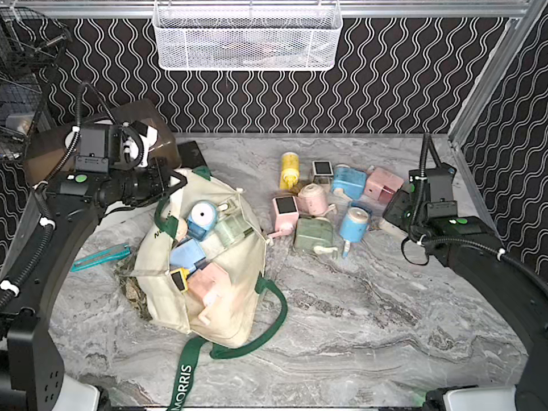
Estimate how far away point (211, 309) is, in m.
0.87
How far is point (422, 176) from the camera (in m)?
0.68
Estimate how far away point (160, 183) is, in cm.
70.9
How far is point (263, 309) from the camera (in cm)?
91.1
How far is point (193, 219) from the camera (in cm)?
91.5
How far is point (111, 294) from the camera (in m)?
0.93
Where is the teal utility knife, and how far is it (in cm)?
(124, 250), 98.6 cm
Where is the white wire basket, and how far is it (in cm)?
(306, 38), 88.5 cm
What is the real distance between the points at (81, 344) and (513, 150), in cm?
107.1
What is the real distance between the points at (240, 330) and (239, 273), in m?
0.15
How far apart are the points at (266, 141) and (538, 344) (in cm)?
86.1
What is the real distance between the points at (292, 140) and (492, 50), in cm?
54.2
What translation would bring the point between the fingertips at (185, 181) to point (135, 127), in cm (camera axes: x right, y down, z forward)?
-8.4, -9.6, -5.8
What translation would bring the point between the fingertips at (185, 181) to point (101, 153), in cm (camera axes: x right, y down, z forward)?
-10.6, -4.1, -18.1
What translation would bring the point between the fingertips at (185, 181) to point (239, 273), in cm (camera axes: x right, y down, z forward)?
10.5, 20.6, 12.5
